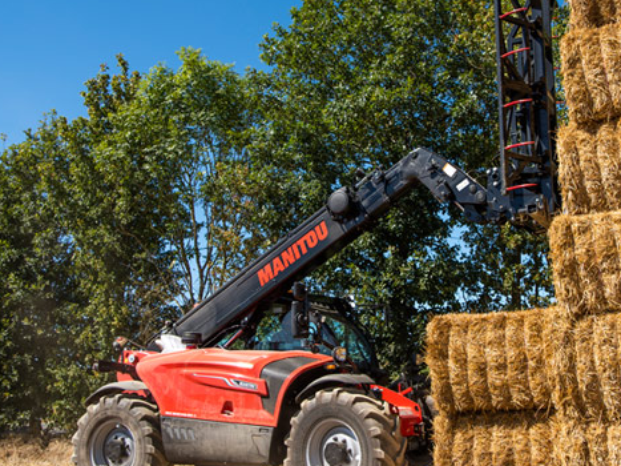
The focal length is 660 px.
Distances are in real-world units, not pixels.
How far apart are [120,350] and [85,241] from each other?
8.54 m

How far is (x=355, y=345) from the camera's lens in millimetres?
8591

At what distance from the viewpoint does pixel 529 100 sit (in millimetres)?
6941

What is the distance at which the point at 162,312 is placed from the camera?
56.4ft

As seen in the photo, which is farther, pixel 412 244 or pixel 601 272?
pixel 412 244

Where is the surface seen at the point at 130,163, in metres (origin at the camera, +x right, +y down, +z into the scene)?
(-4.44, -1.74, 17.05)

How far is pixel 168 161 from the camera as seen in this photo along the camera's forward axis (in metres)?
16.9

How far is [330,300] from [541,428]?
363 centimetres

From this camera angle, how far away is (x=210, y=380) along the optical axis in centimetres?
764

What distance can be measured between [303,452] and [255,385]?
35.9 inches

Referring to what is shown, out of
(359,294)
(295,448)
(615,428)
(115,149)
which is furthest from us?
(115,149)

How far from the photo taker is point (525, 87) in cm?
695

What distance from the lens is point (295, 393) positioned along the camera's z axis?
736 centimetres

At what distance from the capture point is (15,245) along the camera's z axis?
62.5ft

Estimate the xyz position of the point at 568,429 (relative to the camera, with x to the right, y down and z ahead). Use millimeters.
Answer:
(2172, 1655, 5448)

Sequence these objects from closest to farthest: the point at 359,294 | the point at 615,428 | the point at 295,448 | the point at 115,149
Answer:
the point at 615,428, the point at 295,448, the point at 359,294, the point at 115,149

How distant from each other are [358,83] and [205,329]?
8.17 metres

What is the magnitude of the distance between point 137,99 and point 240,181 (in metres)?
4.42

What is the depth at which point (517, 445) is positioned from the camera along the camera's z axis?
5.83 meters

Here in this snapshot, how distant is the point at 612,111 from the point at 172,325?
21.1 feet

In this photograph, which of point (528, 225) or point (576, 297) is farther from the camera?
point (528, 225)

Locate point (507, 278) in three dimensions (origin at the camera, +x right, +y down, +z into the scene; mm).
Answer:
(4054, 948, 13402)
